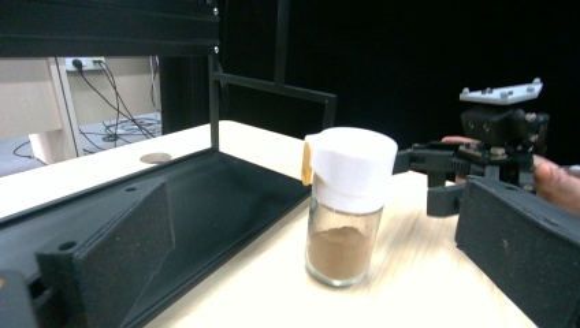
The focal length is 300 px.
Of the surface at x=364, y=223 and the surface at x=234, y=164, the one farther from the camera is the surface at x=234, y=164.
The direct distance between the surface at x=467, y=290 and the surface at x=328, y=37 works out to 103.8 cm.
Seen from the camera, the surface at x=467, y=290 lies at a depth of 25.3 cm.
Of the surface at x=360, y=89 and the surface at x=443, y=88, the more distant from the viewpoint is the surface at x=360, y=89.
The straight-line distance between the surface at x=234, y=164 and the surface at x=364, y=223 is 25.5 cm.
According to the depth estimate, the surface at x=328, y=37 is 111.2 cm from the camera.
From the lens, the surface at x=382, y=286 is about 25.0 cm away.
